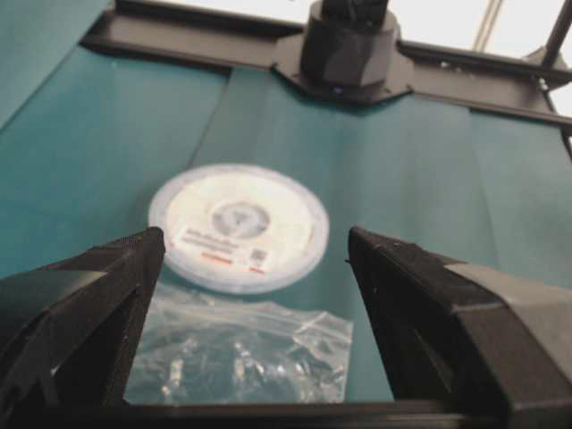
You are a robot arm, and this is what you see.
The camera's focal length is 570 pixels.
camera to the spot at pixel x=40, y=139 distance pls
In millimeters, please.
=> 619 millimeters
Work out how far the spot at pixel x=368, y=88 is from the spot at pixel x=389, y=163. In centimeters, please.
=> 13.6 centimeters
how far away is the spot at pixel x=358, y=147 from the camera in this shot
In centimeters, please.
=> 66.3 centimeters
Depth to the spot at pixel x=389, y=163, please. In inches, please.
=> 25.5 inches
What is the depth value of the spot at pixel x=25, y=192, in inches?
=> 21.9 inches
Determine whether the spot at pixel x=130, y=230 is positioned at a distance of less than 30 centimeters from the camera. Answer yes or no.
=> no
